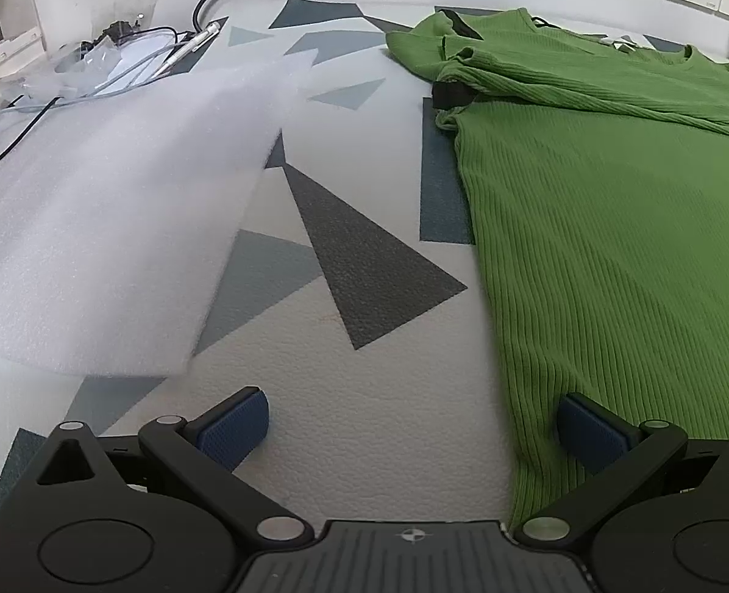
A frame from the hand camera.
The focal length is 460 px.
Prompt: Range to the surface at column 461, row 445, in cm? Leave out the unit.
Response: 13.9

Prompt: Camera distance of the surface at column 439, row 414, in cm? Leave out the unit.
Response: 14.6

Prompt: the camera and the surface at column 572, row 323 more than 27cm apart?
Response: no

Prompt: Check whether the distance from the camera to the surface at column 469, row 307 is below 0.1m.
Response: no

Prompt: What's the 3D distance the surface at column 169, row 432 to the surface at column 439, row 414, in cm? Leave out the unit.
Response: 8.8

